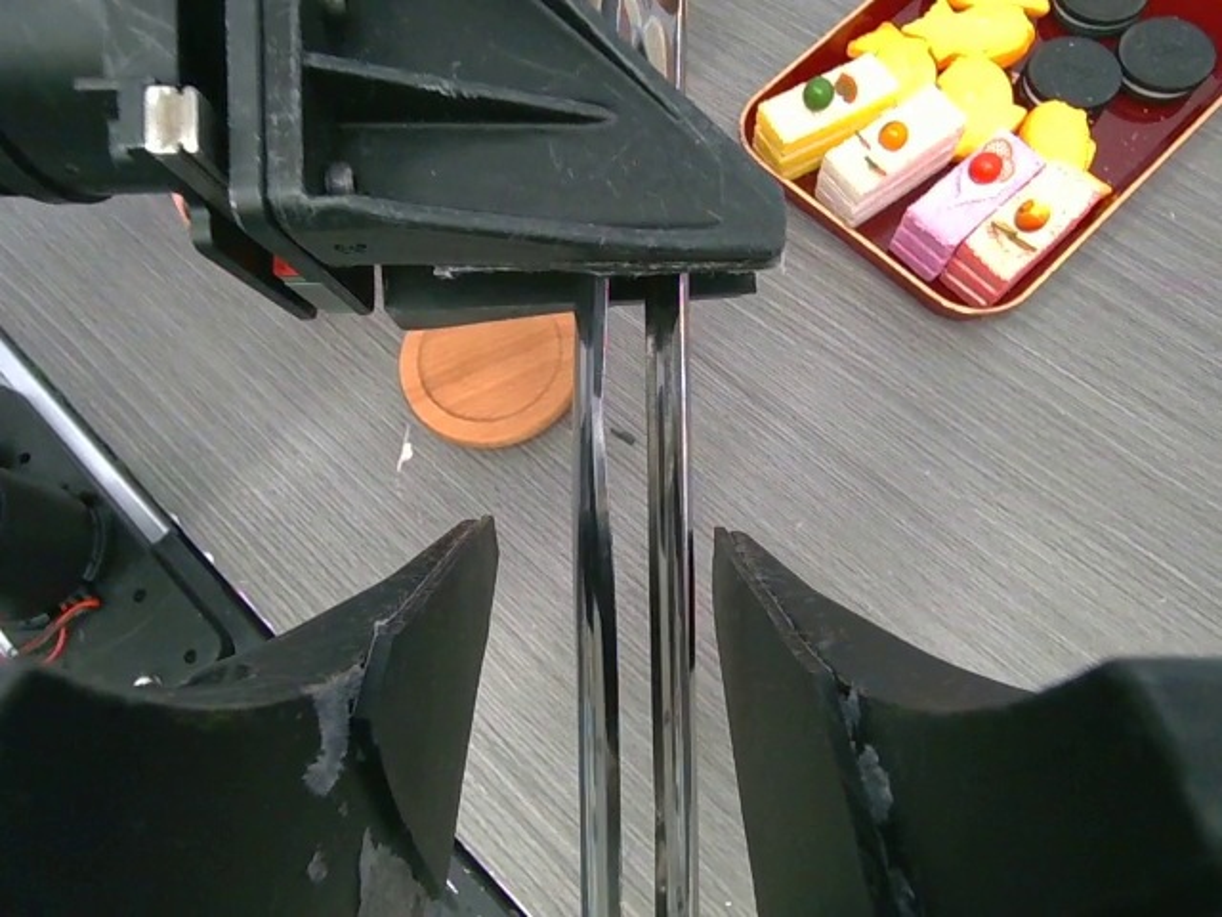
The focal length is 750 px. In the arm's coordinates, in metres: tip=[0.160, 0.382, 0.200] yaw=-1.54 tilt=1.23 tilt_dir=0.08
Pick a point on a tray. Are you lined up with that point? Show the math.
Tray: at (1135, 132)
Where the gripper would land if it went straight down: (599, 548)
Offset right in the image ≈ 0.245 m
Offset up in the image ≈ 0.251 m
Image right, in the arm's axes = (cos(yaw), sin(yaw)) = (cos(-1.54), sin(-1.54)) = (0.031, -1.000)
Image up, in the arm's axes = (-sin(yaw), cos(yaw)) = (1.000, 0.031)
Move = offset right × image right + offset up × image up = 0.245 × (0.031, -1.000) + 0.251 × (1.000, 0.031) = (0.259, -0.237) m
New position = tip + move = (0.160, 0.382) + (0.259, -0.237) = (0.419, 0.145) m
Length of the move = √(0.259² + (-0.237)²) = 0.351 m
Lined up (within 0.02 m)? 0.351 ≥ 0.02, so no
